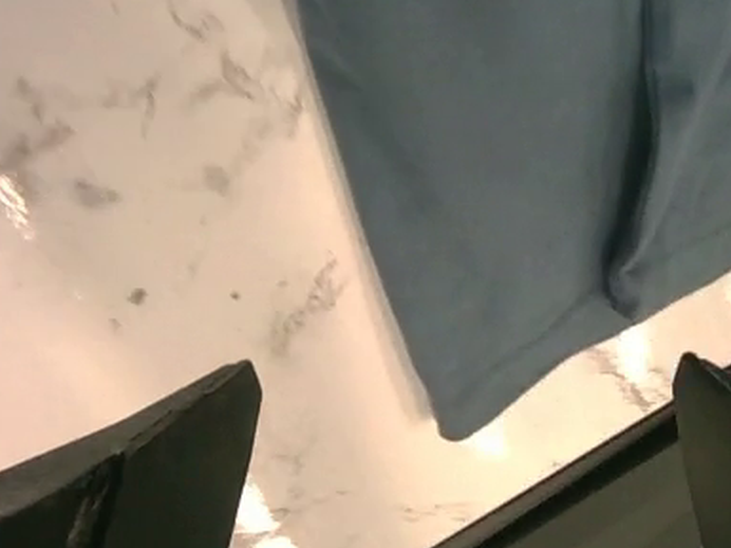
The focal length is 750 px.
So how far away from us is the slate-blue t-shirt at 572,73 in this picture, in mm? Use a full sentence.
The range from the camera to the slate-blue t-shirt at 572,73 is 241 mm.

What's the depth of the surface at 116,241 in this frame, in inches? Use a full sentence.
The surface at 116,241 has a depth from the camera of 8.5 in.

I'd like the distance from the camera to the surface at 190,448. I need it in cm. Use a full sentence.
From the viewpoint of this photo, the surface at 190,448 is 11.7 cm away.

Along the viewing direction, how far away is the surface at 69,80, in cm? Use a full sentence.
Measured from the camera, the surface at 69,80 is 19.1 cm away.

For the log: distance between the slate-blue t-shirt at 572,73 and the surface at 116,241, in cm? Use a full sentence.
The estimated distance from the surface at 116,241 to the slate-blue t-shirt at 572,73 is 15.0 cm.

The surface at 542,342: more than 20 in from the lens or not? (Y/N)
N

